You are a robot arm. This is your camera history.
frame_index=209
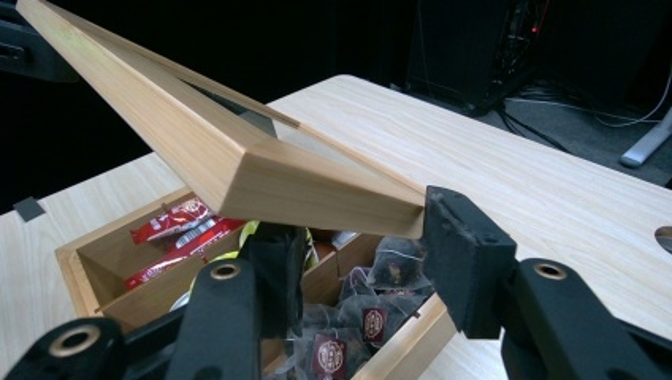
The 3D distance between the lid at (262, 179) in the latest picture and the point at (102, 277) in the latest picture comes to 27.4cm.
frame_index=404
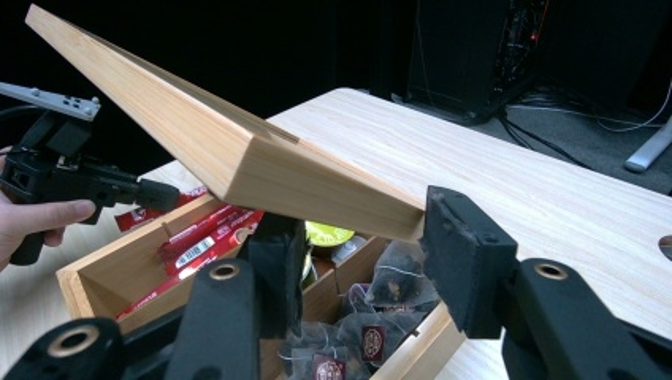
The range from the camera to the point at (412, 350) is 19.2cm.
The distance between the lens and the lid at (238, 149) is 5.4cm.
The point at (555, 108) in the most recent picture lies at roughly 193.7cm from the camera.
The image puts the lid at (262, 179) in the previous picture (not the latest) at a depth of 5.9cm.
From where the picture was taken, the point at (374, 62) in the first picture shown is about 164.8cm away.
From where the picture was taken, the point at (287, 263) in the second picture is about 7.4cm away.
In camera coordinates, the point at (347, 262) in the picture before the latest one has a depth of 25.4cm.
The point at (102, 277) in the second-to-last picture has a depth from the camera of 26.4cm.
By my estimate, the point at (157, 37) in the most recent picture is 98.4cm from the camera.
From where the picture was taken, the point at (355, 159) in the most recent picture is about 48.0cm away.
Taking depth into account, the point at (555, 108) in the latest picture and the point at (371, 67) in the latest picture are 111.6cm apart.
